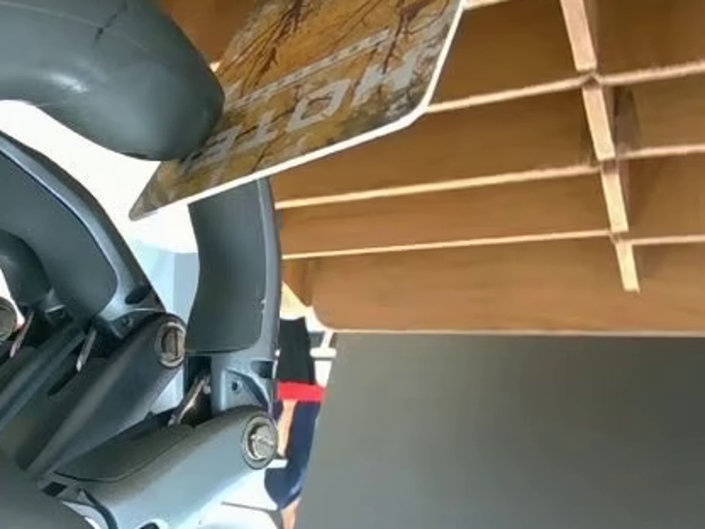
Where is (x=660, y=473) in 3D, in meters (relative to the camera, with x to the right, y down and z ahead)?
(0.097, 0.068, 0.254)

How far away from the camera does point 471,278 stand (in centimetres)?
23.1

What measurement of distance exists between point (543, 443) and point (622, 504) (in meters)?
0.03

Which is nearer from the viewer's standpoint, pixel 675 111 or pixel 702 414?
pixel 675 111

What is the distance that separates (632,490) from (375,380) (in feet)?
0.33

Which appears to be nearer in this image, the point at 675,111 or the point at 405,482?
the point at 675,111

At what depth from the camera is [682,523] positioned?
0.805 ft

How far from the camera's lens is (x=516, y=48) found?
0.17m

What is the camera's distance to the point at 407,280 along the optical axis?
23.8 cm

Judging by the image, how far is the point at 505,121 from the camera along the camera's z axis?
18.6cm

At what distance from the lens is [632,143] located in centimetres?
17.4

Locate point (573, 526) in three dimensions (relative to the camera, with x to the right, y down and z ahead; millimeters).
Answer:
(71, 87, 255)

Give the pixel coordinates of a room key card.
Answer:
(339, 36)

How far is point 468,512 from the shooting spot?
268 mm

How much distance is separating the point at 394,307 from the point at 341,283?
0.02 metres

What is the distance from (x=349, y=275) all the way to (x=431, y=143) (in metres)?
0.07

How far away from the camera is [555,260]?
22.3 cm
